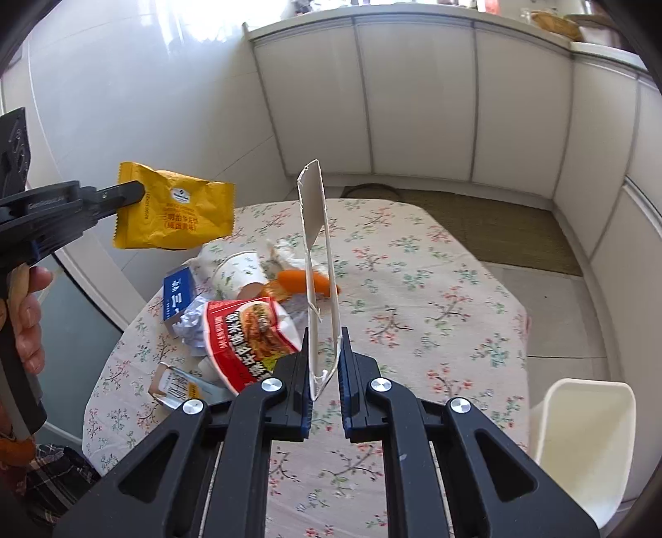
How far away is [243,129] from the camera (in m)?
0.771

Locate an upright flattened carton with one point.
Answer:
[317,256]

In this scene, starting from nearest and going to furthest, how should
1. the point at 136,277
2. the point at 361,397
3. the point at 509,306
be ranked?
the point at 361,397 < the point at 509,306 < the point at 136,277

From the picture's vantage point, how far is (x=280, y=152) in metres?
1.016

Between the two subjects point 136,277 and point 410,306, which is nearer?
point 410,306

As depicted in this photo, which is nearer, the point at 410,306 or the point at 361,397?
the point at 361,397

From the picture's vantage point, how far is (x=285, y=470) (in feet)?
0.666

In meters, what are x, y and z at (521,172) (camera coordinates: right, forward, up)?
(0.759, 0.713, 0.393)

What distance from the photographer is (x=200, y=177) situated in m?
0.646

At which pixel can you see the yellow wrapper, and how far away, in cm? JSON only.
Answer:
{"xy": [173, 210], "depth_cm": 18.9}

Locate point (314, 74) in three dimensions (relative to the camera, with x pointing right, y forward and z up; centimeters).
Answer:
(-4.1, 71.4, 72.0)

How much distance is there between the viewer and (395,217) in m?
0.452

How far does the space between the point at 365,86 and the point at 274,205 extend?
0.585 meters

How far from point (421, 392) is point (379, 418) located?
8.45 inches

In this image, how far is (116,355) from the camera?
326mm

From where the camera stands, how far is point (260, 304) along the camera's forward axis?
0.261 metres

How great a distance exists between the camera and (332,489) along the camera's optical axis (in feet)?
0.603

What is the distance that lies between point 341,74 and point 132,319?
94.9cm

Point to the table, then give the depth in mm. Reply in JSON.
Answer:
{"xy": [434, 313], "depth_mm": 303}

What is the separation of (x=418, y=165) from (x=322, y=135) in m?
0.393
